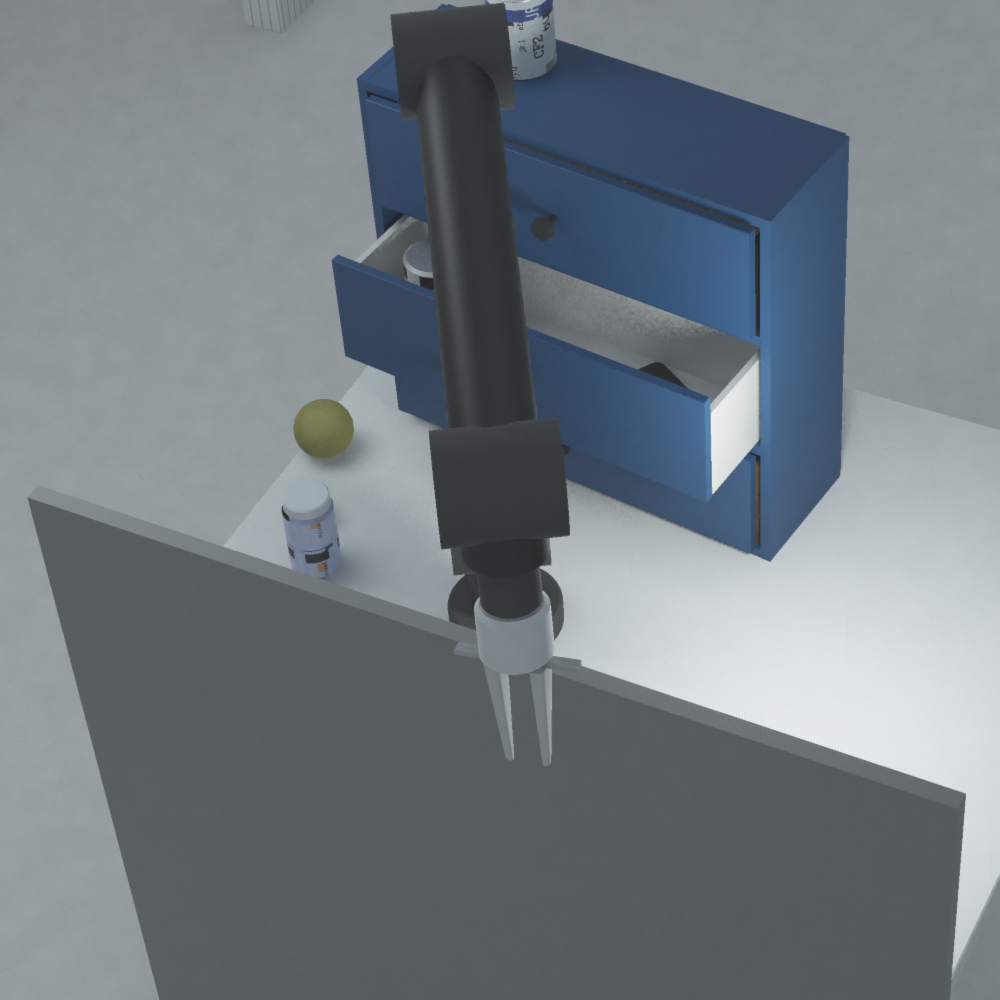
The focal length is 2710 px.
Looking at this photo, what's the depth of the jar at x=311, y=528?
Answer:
3.10 metres
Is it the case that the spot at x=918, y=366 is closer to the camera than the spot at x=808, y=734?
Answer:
nope
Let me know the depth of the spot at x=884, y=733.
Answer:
2.93 metres
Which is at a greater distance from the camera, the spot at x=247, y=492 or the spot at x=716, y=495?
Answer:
the spot at x=247, y=492
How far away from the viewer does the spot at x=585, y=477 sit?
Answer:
3.21 metres
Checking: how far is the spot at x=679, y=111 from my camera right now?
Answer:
2.93 metres
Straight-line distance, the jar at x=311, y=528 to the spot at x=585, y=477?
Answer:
0.34 metres
